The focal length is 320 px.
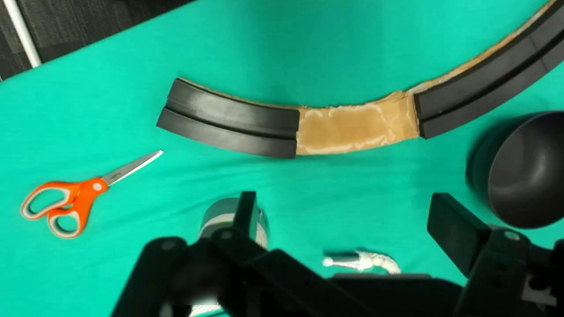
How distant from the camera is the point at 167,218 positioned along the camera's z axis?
1.524 feet

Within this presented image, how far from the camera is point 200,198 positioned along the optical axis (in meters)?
0.46

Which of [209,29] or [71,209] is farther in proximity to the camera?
[71,209]

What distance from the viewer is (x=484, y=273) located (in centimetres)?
8.8

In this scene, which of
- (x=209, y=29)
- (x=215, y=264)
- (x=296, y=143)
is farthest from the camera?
(x=296, y=143)

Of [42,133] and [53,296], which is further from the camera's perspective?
[53,296]

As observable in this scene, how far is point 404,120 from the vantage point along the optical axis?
0.46 metres

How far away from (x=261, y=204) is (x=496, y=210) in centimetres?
36.3

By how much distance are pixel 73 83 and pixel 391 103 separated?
15.97 inches

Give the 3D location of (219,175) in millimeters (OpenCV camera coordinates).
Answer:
(-89, 21, 449)

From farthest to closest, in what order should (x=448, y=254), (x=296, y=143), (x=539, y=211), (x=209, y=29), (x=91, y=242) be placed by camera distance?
(x=539, y=211), (x=91, y=242), (x=296, y=143), (x=209, y=29), (x=448, y=254)

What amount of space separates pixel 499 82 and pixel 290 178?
31.1cm

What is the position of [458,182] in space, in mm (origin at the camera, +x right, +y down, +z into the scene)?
(277, 35, 510)

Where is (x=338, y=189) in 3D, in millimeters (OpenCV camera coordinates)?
(83, 44, 484)

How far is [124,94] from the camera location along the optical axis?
0.40 metres

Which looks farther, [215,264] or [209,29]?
[209,29]

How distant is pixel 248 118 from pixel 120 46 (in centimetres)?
16.9

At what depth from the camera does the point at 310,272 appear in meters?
0.09

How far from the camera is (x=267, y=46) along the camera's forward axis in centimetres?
39.4

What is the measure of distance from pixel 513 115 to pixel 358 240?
0.30 meters

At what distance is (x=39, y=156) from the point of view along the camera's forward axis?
0.41m

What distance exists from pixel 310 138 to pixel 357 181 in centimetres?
10.3

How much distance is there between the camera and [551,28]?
0.42 m
